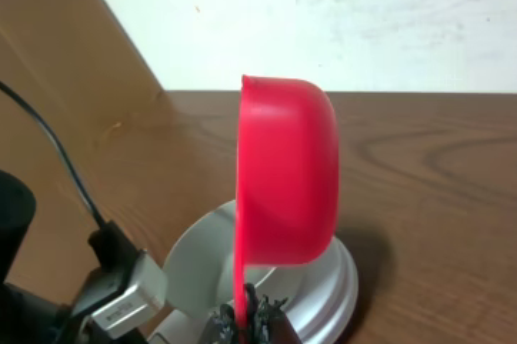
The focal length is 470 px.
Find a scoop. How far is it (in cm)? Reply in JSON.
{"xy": [287, 170], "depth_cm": 9.6}
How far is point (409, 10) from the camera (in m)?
0.488
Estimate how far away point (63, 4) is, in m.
0.994
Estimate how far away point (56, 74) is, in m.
1.017
